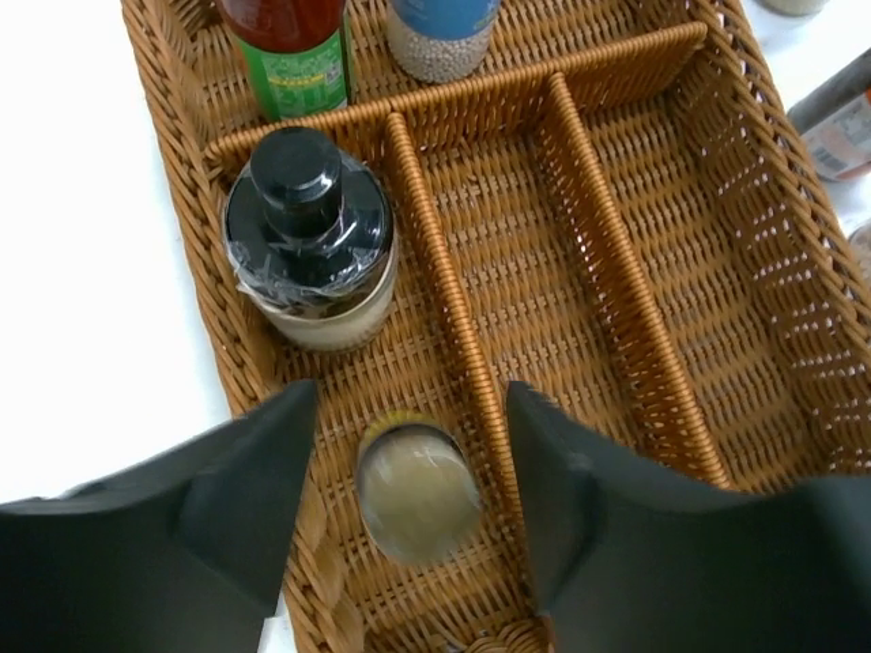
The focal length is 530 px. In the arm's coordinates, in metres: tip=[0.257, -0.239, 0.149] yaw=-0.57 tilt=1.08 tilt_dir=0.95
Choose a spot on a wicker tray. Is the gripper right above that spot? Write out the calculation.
Wicker tray: pixel (623, 244)
Going straight down, the gripper lands at: (392, 415)
Error right in the picture: about 0.104 m
Error up in the picture: about 0.076 m
Picture right, in the arm's axes = (cos(yaw), sin(yaw)) = (cos(-0.57), sin(-0.57)) = (0.842, -0.540)
Picture up, in the arm's axes = (-sin(yaw), cos(yaw)) = (0.540, 0.842)
Move = error right * picture right + error up * picture up = 0.104 * (0.842, -0.540) + 0.076 * (0.540, 0.842) = (0.129, 0.008) m
Target = tip + move = (0.257, -0.239) + (0.129, 0.008) = (0.386, -0.231) m
Length of the move = sqrt(0.129^2 + 0.008^2) = 0.129 m
Lined up (within 0.02 m)? 0.129 >= 0.02, so no
